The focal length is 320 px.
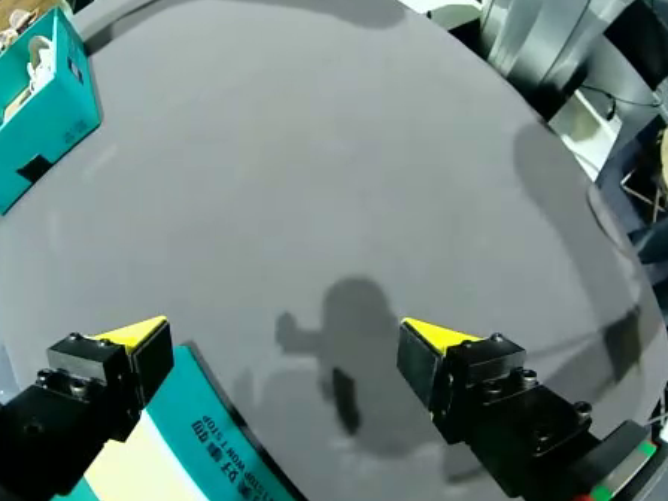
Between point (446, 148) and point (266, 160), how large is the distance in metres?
0.241

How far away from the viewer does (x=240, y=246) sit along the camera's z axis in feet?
1.173

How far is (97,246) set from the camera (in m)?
0.351

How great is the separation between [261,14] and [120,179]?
0.395 metres

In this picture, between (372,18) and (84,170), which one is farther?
(372,18)

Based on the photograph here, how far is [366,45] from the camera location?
1.421 ft

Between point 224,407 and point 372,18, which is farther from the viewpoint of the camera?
point 372,18

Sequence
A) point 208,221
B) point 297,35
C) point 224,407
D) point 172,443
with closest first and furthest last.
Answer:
point 172,443 < point 224,407 < point 208,221 < point 297,35

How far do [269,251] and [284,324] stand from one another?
0.280 feet

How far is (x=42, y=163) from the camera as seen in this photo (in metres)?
0.353

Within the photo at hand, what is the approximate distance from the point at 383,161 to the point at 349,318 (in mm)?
195

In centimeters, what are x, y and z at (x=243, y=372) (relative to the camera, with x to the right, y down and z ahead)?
(-9.7, 13.8, 32.5)

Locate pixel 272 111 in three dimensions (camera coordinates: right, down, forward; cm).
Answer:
(-8.4, -19.2, 40.1)

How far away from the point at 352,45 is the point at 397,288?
38.2cm

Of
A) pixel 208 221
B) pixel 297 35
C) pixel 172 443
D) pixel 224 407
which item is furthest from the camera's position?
pixel 297 35

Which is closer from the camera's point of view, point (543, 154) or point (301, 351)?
point (301, 351)

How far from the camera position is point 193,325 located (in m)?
0.335

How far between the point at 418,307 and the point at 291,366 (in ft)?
0.502

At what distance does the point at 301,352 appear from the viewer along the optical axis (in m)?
0.332

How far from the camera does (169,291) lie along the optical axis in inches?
13.49

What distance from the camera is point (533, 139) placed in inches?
15.68

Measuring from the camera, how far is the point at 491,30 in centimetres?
63.4

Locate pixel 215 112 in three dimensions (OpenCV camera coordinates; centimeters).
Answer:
(-16.9, -19.7, 40.0)
